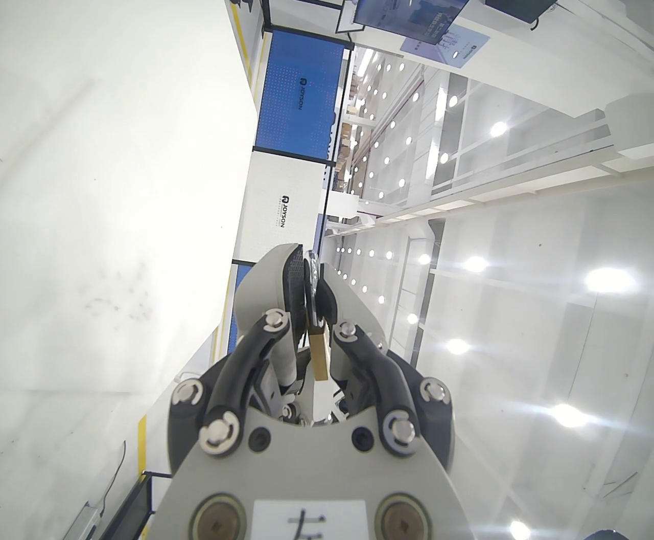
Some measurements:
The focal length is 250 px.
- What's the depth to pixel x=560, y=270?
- 313.3 centimeters
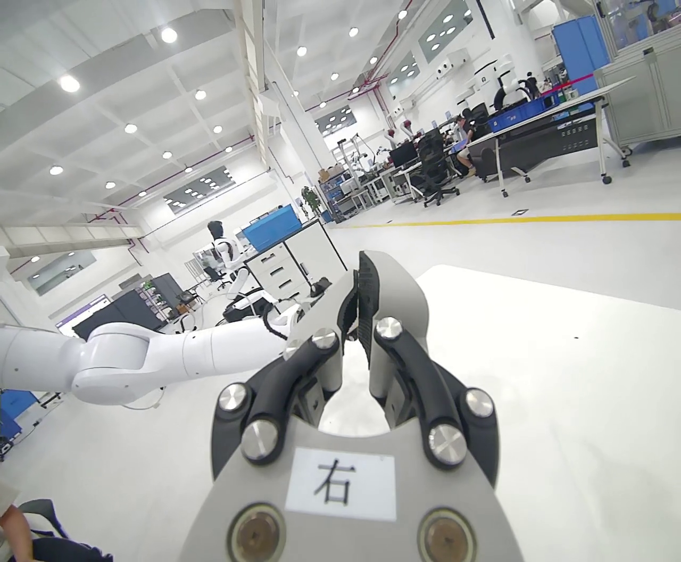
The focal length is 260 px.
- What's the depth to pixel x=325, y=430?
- 42.4 centimeters
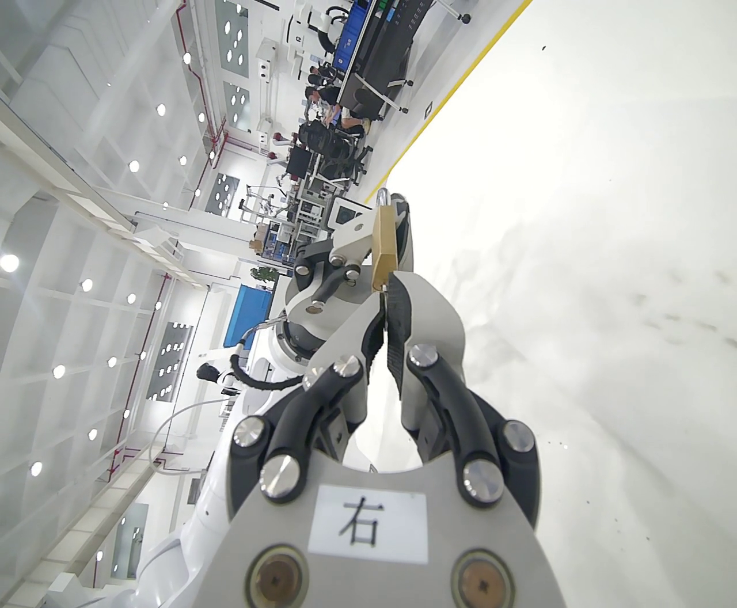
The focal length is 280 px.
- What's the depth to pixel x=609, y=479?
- 15.0 centimeters
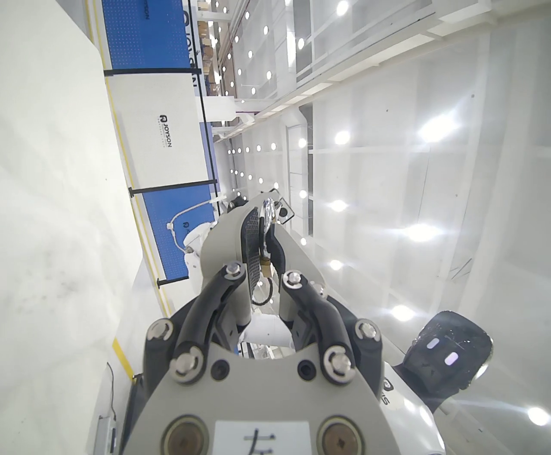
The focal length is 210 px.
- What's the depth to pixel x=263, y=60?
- 546.5 centimeters
